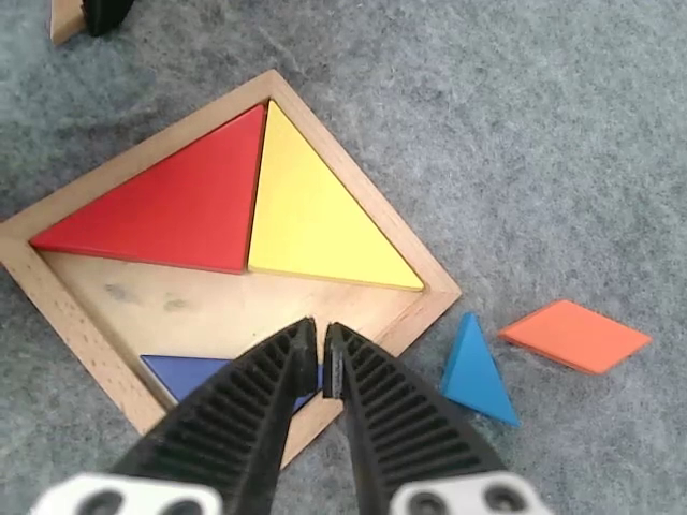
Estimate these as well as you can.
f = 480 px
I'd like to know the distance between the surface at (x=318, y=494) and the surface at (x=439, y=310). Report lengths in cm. 8.0 cm
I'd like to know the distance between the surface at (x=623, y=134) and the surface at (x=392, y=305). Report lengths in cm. 16.3 cm
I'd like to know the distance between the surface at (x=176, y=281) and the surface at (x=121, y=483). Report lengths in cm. 10.8 cm
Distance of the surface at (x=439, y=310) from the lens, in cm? 19.1 cm
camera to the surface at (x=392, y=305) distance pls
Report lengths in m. 0.192 m
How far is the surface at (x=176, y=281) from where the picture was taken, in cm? 17.3 cm
